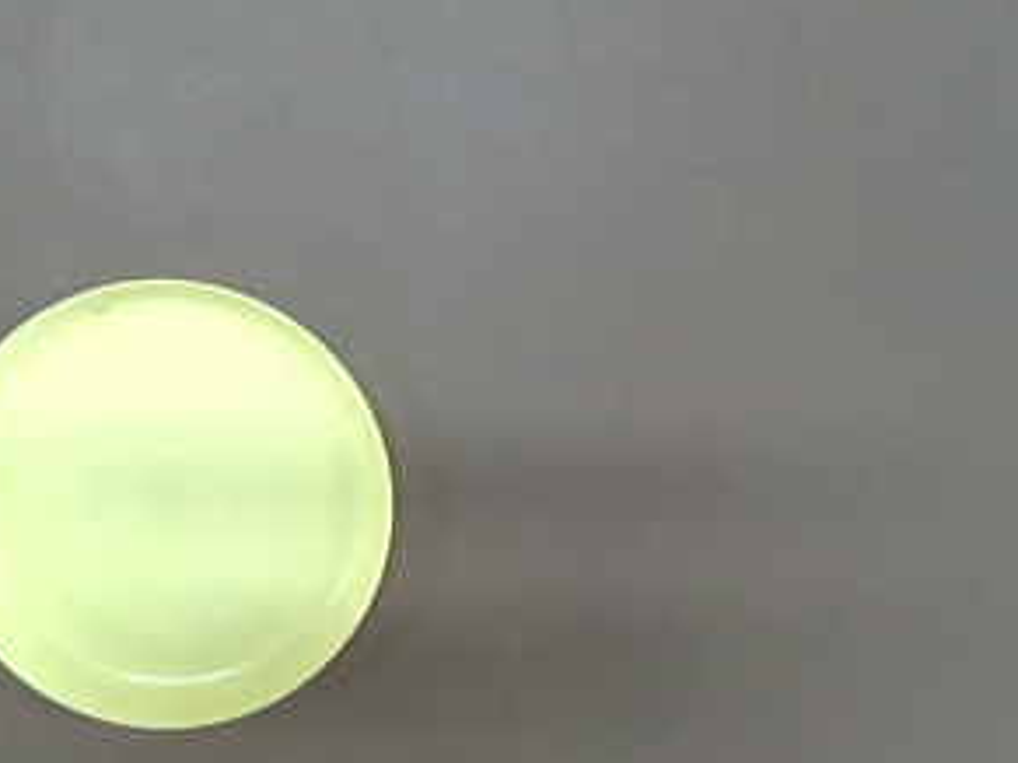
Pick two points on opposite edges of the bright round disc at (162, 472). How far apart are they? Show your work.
Real size: about 18.4 cm
Endpoints: (162, 281), (162, 726)
Apparent size = 726 - 281 = 445 px
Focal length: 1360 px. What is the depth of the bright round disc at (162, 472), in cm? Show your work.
Distance from the camera = focal length * real size / apparent size = 1360 * 18.4 / 445 = 56.2 cm
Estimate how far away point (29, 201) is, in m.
0.55
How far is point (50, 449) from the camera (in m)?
0.56
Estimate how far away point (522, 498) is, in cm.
56.8
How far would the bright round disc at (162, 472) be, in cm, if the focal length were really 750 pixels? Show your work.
Distance from the camera = focal length * real size / apparent size = 750 * 18.4 / 445 = 31.0 cm
